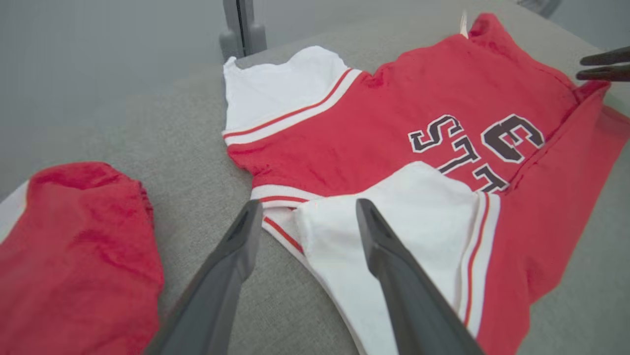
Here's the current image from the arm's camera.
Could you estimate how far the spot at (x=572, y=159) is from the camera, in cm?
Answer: ~21.5 centimetres
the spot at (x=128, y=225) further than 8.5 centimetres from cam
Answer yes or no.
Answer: yes
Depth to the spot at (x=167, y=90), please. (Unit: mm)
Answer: ~243 millimetres
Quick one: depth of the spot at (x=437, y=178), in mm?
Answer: ~186 millimetres
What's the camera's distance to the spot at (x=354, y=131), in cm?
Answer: ~21.6 centimetres
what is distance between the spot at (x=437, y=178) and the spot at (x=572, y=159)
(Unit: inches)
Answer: ~5.9 inches
